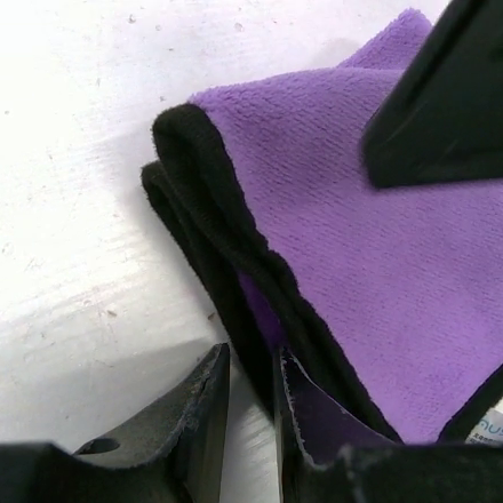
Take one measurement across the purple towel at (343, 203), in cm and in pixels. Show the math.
Actual size ≈ 13.9 cm
Edge pixels: (273, 77), (470, 428)
Size in pixels = √((470 - 273)² + (428 - 77)²) = 403 px
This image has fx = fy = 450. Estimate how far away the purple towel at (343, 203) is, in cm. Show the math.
Depth = focal length · actual size / size in pixels = 450 · 13.9 / 403 = 15.5 cm
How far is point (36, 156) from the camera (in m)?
0.140
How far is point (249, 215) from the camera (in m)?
0.129
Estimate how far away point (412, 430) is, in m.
0.153
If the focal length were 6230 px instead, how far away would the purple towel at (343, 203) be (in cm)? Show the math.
Depth = focal length · actual size / size in pixels = 6230 · 13.9 / 403 = 214.9 cm
